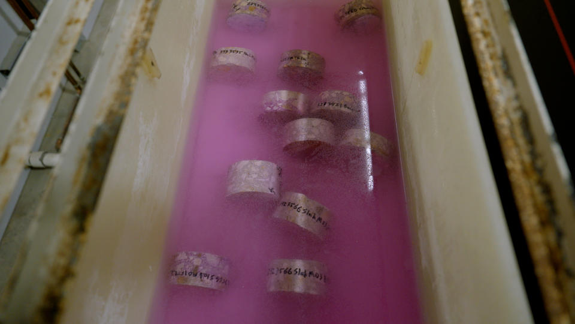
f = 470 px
From the submerged sample at (200, 270) to pixel (21, 117) it is 38 centimetres.
The depth of the submerged sample at (200, 270) is 80 centimetres.
In camera coordinates, pixel (535, 138) has a depth of 54 centimetres.
Pixel (21, 117) appears at a camera distance of 55 centimetres.
As far as I can tell, pixel (36, 92) is 56 centimetres from the camera.
Along the camera's viewing axis, pixel (359, 228) is 90 centimetres out.
